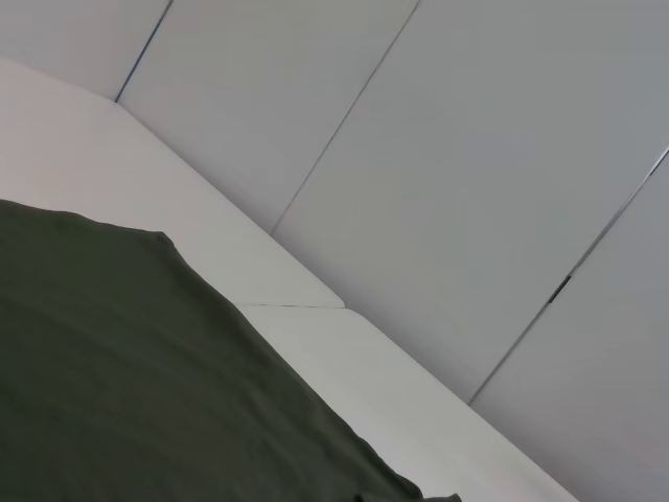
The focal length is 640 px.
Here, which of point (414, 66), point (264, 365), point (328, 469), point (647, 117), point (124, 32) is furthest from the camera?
point (124, 32)

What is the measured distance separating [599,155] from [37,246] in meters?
0.648

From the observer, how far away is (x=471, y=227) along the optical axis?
2.840ft

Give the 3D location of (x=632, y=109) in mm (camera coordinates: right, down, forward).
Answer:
(372, -178, 784)

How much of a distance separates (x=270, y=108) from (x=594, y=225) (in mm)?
515

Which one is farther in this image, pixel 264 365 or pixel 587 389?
pixel 587 389

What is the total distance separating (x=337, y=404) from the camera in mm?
581

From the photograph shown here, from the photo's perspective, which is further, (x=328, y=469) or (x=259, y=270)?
(x=259, y=270)

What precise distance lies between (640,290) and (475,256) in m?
0.202

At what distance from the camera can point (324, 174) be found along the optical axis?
96.9cm

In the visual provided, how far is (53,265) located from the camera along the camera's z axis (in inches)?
19.45

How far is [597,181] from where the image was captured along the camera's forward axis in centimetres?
79.8

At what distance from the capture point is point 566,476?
2.618 ft

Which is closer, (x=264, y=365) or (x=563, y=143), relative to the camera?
(x=264, y=365)

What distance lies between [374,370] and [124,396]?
0.369 meters

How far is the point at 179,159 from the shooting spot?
3.453 feet

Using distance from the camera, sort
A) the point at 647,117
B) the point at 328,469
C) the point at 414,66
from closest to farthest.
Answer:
the point at 328,469, the point at 647,117, the point at 414,66

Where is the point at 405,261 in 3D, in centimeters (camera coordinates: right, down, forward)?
(11.0, 0.9, 90.6)

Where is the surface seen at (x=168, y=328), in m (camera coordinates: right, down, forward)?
(-0.128, 0.059, 0.512)

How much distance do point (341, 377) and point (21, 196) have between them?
34.3 centimetres

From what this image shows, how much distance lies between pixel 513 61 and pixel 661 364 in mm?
424

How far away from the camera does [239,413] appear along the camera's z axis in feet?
1.508

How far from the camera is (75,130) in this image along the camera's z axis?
850mm
